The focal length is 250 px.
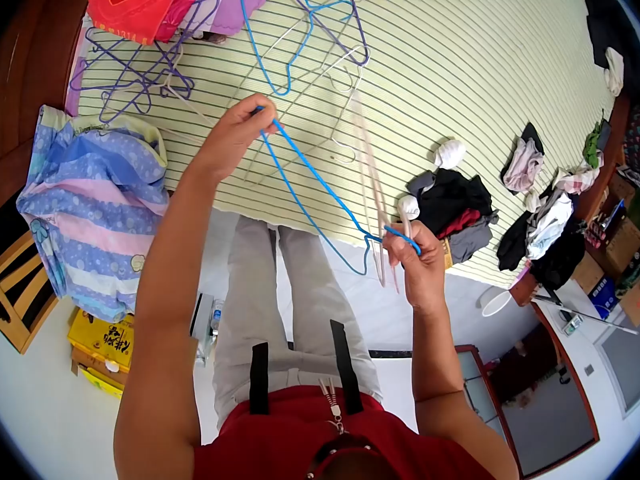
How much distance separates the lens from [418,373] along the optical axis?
34.2 cm

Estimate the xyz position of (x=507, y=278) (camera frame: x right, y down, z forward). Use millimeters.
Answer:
(1014, 225, 1036)

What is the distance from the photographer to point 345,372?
1.161 ft

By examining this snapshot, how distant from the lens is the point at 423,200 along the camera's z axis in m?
0.652

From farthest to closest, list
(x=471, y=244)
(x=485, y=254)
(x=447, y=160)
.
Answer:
(x=485, y=254)
(x=471, y=244)
(x=447, y=160)

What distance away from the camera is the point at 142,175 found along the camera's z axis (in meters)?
0.483

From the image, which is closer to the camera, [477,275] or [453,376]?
[453,376]

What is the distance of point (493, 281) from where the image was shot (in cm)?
103.9

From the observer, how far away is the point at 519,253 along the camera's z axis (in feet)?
2.734

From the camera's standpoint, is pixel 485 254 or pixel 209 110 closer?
pixel 209 110

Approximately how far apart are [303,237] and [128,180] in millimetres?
593

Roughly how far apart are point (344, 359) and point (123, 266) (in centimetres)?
66.1

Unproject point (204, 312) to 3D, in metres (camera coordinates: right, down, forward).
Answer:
(-0.622, 0.396, 1.181)

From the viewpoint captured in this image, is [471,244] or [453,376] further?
[471,244]

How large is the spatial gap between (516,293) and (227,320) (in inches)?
56.32

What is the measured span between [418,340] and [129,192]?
0.791 metres

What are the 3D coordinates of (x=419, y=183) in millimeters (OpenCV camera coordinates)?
(279, -156, 633)

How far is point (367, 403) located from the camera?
34.2cm

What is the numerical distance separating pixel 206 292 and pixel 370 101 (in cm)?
126.7

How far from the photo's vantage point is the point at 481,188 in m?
0.647

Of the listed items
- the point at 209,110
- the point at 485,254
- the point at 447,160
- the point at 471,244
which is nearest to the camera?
the point at 209,110

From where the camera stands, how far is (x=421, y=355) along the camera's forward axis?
33.2 centimetres

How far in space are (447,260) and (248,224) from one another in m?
0.687
